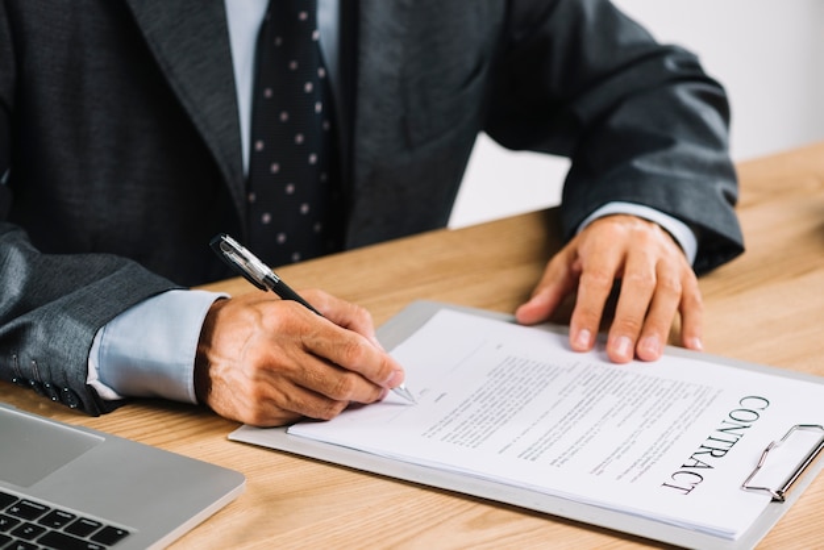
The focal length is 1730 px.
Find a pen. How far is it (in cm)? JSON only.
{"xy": [267, 280], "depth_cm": 91.8}
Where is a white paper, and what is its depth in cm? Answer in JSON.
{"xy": [581, 420], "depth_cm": 88.3}
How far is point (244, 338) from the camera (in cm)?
90.6
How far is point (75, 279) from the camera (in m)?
0.950
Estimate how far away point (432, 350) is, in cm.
97.4
